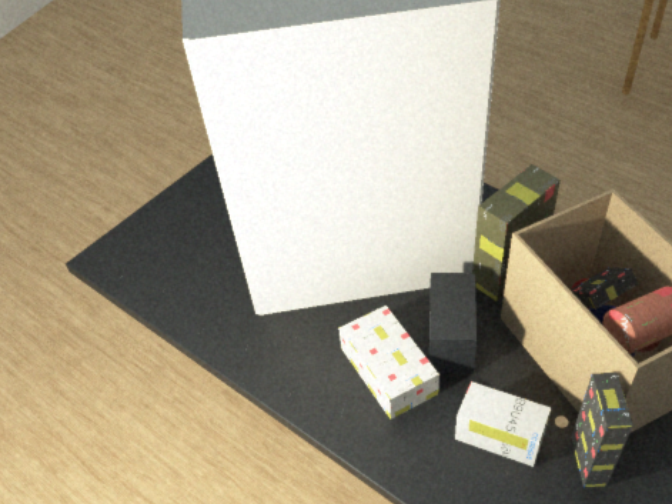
The box at pixel (601, 429) has a depth from the camera of 1.0 meters.
The jar at pixel (652, 317) is at a depth of 1.1 meters.
The surface at (405, 179) is at a depth of 1.2 meters.
In the comparison between the surface at (492, 450) and the surface at (326, 470), the closer to the camera is the surface at (492, 450).
In the real scene, the box at pixel (601, 429) and the jar at pixel (652, 317) are separated by 0.2 meters, point to point.
